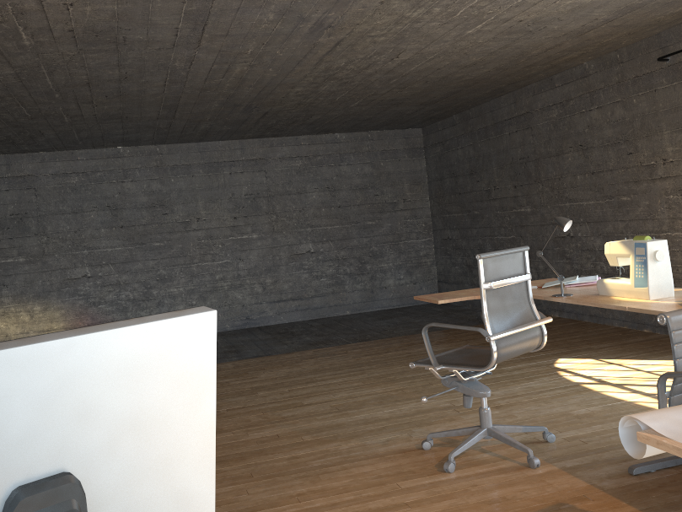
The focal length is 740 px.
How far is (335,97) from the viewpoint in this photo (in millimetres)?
7560

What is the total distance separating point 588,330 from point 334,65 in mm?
3406

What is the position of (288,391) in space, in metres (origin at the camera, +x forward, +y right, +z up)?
(5.67, -0.39, -1.02)

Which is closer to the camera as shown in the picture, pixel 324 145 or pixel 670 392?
pixel 670 392

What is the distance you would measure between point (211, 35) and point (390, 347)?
3.58 metres

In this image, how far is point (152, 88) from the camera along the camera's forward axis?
6.25m

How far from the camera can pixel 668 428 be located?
1518mm

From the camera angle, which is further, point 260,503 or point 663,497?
point 260,503

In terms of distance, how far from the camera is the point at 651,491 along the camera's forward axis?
3111mm

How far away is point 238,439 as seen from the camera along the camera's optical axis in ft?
14.8

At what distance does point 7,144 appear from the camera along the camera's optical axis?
8.59m

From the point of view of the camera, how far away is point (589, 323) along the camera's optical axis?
7.37 meters

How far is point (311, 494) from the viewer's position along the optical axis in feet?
11.4

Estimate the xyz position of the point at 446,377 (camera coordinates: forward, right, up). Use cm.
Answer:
(385, 54, -62)

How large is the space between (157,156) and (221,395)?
5.03 meters

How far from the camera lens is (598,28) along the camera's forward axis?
5606 mm

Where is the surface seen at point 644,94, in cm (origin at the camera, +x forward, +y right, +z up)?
(625, 258, 138)

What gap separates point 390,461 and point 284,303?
672 cm

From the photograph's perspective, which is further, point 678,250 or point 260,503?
point 678,250

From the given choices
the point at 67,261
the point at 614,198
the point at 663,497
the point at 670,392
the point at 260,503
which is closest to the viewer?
the point at 670,392

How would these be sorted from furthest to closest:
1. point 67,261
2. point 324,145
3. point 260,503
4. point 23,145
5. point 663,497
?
point 324,145, point 67,261, point 23,145, point 260,503, point 663,497

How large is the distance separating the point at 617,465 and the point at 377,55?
3593 mm

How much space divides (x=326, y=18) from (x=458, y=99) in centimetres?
413
